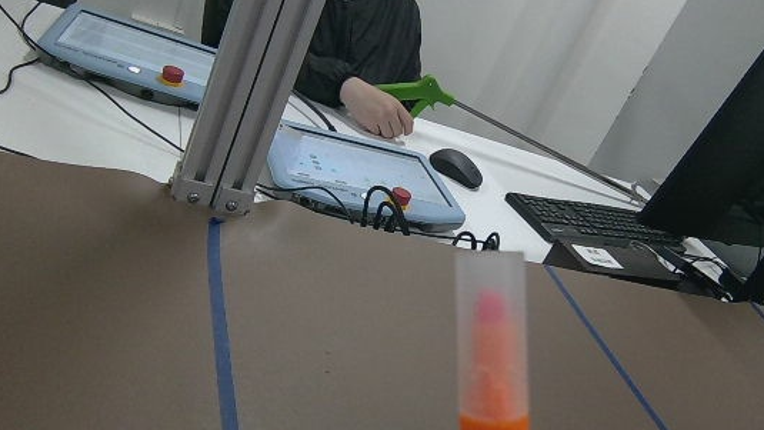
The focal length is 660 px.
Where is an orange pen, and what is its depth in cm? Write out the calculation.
Pixel: (491, 279)
Edges: (459, 399), (526, 398)
Size in pixels = √((526 − 459)² + (399 − 398)²) = 67 px
True size ≈ 1.4 cm
Depth = focal length × true size / size in pixels = 660 × 1.4 / 67 = 13.8 cm
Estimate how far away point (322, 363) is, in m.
0.484
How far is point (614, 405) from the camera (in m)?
0.611
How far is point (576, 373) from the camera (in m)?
0.628
